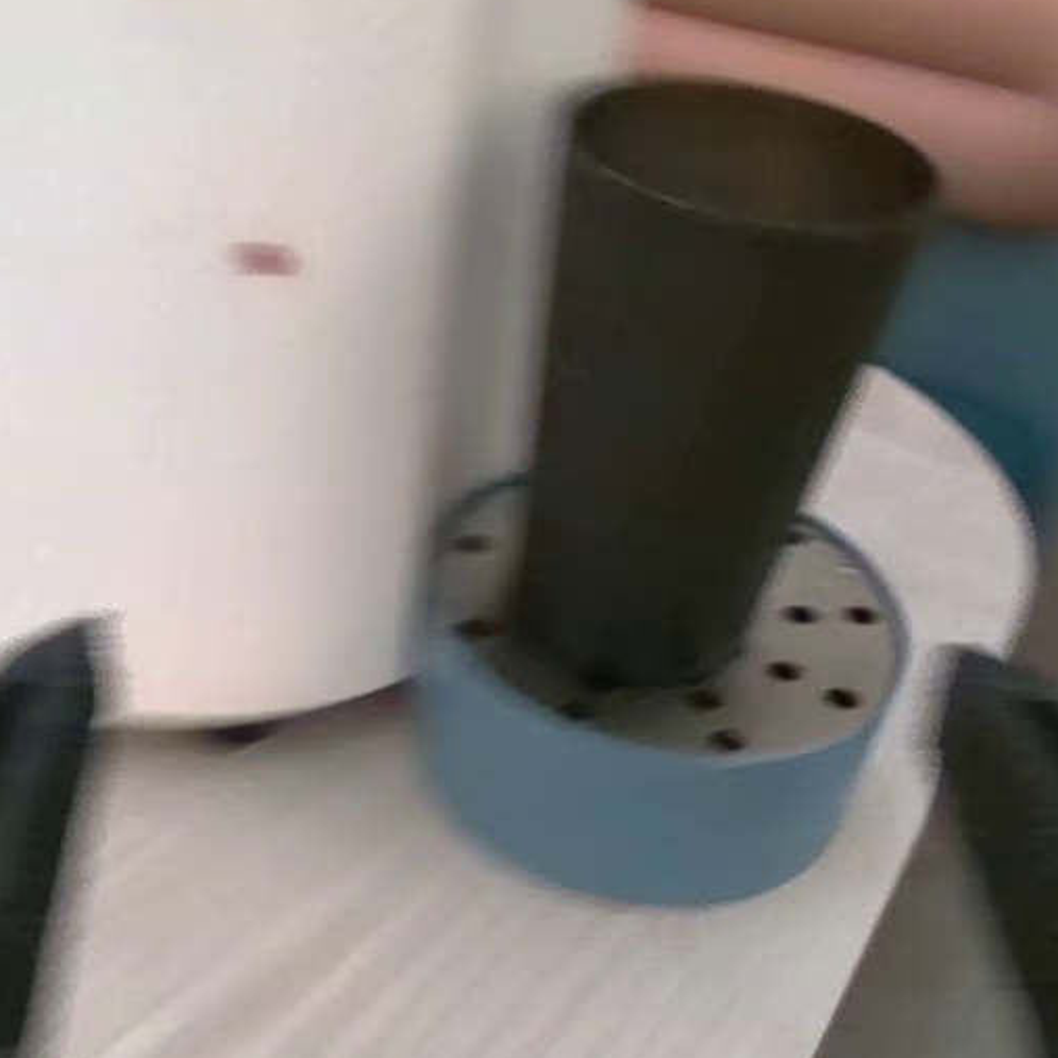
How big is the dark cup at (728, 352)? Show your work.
Real size ≈ 13.1 cm
Edges: (691, 678), (759, 91)
Size in pixels = sqrt((759 - 691)^2 + (678 - 91)^2) = 591 px
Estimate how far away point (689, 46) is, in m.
1.122
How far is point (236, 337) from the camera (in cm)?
28.8
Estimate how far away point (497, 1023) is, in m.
0.325
